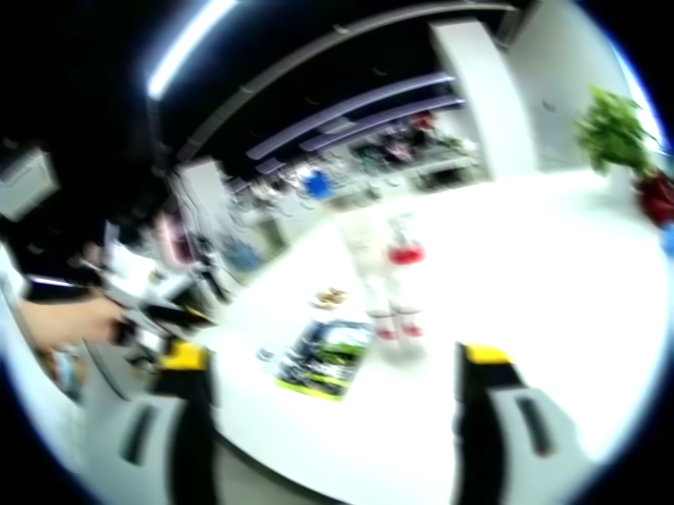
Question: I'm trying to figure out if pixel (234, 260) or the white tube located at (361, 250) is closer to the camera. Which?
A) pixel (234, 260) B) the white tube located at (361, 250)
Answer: B) the white tube located at (361, 250)

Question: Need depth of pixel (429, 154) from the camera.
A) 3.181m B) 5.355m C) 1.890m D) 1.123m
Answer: A) 3.181m

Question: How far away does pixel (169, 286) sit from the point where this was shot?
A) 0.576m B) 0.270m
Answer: A) 0.576m

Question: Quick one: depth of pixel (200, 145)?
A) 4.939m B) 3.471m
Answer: B) 3.471m

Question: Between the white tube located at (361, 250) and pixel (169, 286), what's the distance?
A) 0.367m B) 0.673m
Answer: B) 0.673m

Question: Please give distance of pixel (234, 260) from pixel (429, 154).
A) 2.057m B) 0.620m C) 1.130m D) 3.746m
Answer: D) 3.746m

